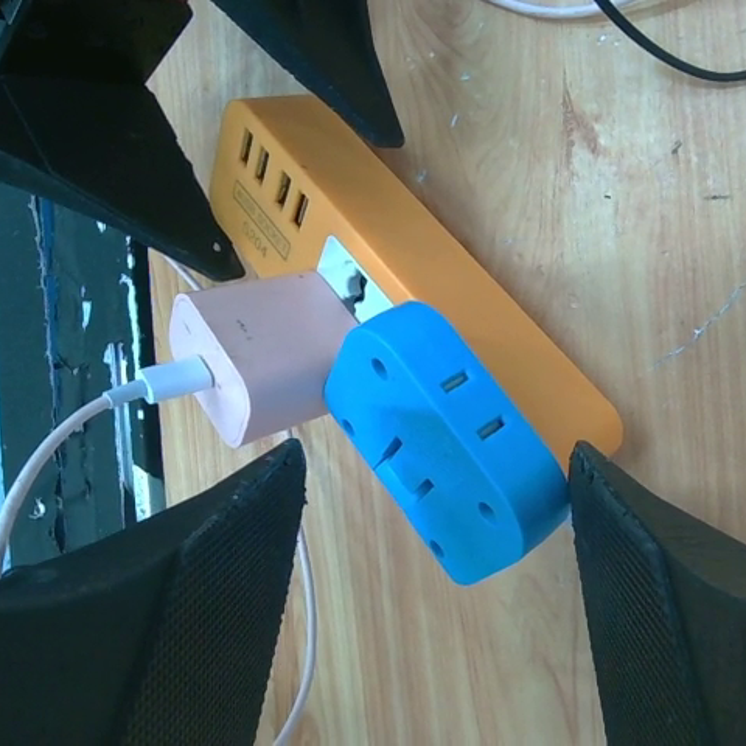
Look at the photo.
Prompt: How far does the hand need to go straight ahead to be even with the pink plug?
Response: 40 millimetres

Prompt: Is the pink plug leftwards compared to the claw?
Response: yes

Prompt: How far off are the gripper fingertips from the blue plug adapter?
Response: 9 millimetres

